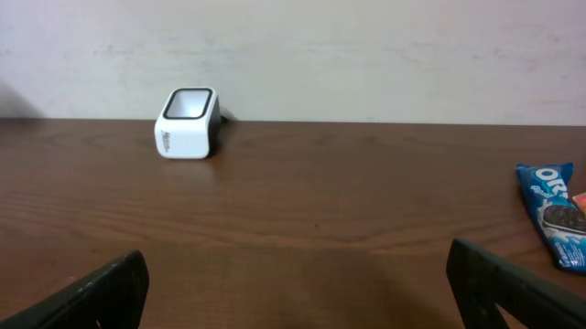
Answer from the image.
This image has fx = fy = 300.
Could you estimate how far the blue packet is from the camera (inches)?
12.3
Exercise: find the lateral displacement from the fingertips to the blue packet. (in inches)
right: 11.2
